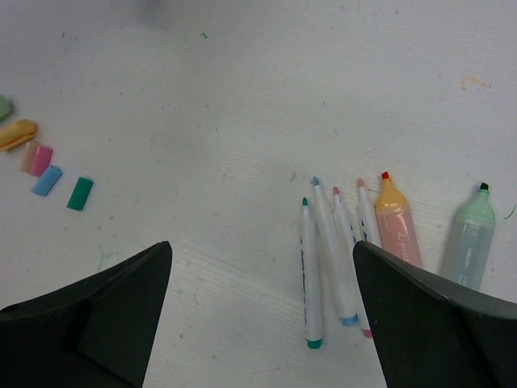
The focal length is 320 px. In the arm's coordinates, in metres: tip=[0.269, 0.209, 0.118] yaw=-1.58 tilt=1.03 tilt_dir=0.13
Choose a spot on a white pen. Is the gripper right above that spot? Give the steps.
White pen: at (343, 301)
Going straight down, the gripper lands at: (295, 240)
Offset right in the picture ≈ 0.036 m
Offset up in the picture ≈ -0.045 m
Picture right, in the arm's axes = (cos(yaw), sin(yaw)) = (cos(-1.58), sin(-1.58)) = (-0.009, -1.000)
Picture up, in the arm's axes = (-sin(yaw), cos(yaw)) = (1.000, -0.009)
Move = offset right · picture right + offset up · picture up = 0.036 · (-0.009, -1.000) + (-0.045) · (1.000, -0.009) = (-0.045, -0.036) m
Target = tip + move = (0.269, 0.209) + (-0.045, -0.036) = (0.224, 0.173) m
Distance to move = √((-0.045)² + (-0.036)²) = 0.058 m
Lined up (within 0.02 m)? 0.058 ≥ 0.02, so no
